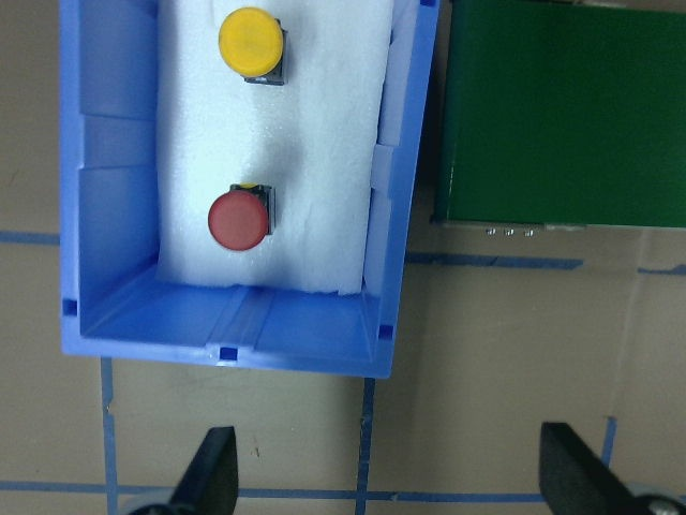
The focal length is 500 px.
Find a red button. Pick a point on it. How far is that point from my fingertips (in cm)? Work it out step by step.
Where the fingertips would meet: pixel (384, 437), depth ≈ 16.0 cm
Red button: pixel (239, 219), depth ≈ 31.4 cm
Ahead = object depth - fingertip depth = 31.4 - 16.0 = 15.4 cm
Right of the fingertips ≈ -7.9 cm
Down from the fingertips ≈ -8.3 cm
Distance = sqrt(ahead^2 + right^2 + down^2) = sqrt(15.4^2 + (-7.9)^2 + (-8.3)^2) = 19.2 cm
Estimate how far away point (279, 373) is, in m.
0.458
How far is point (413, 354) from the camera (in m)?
0.458
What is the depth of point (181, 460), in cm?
47.2
